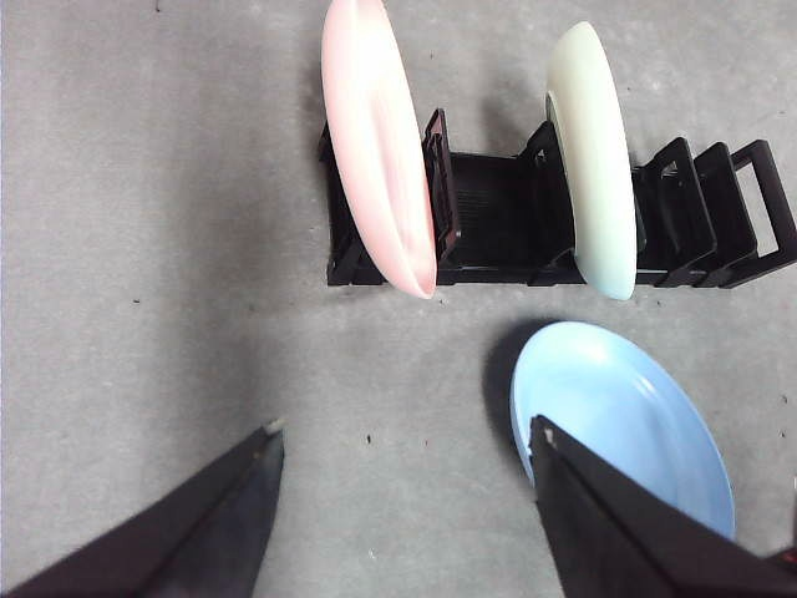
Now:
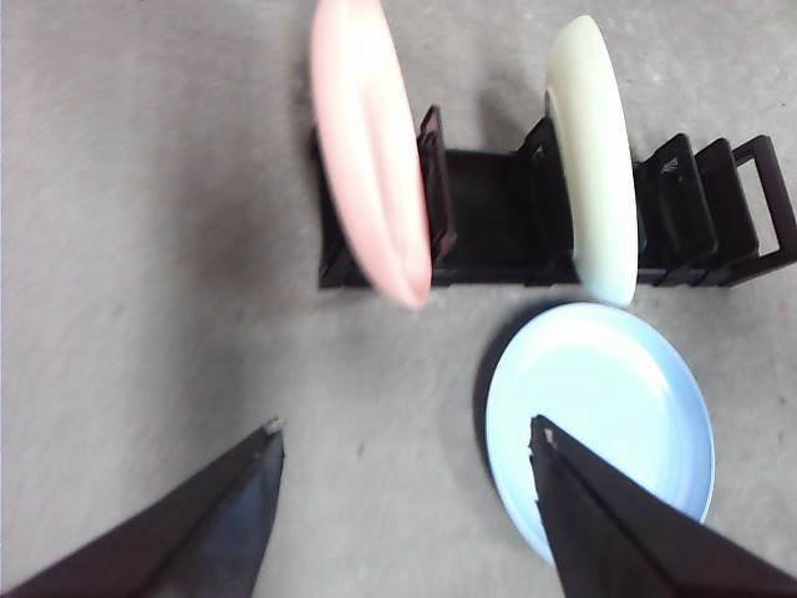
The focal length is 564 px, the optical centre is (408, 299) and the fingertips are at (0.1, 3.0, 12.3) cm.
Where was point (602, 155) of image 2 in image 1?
[601, 158]
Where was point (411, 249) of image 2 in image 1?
[418, 247]
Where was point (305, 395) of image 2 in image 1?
[315, 386]
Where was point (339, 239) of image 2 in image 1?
[347, 237]
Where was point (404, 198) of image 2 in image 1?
[411, 198]
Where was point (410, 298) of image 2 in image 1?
[417, 293]
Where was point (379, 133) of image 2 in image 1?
[386, 133]
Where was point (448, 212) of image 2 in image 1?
[453, 211]
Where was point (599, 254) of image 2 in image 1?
[600, 255]
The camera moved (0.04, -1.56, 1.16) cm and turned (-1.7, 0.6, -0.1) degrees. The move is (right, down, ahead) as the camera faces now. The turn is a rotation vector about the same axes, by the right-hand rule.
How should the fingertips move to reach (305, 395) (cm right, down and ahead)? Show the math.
In image 1: (315, 386)
Lens distortion: small
Corrected for the turn = (315, 386) rotated by (1.7, -0.6, 0.1) degrees = (309, 369)
Disparity in y = 369 − 395 = -26 px
Pixels from centre = 369 − 299 = 70 px
Depth = (focal length × move down − pixels from centre × move ahead) / disparity = (564 × (-1.56) − 70 × 1.16) / (-26) = (-879.84 − 81.2) / (-26) = -961.04 / (-26) = 37.0 cm
Right of the camera = (x − centre x) × depth / focal length = (305 − 408) × 37.0 / 564 = -6.8 cm
Down from the camera = (y − centre y) × depth / focal length = (395 − 299) × 37.0 / 564 = 6.3 cm
From the fingertips = (right, down, depth) − fingertips = (-6.8, 6.3, 37.0) − (0.1, 3.0, 12.3) = (-6.9, 3.3, 24.7) cm
If I closed now, would that point be between the fingertips? no
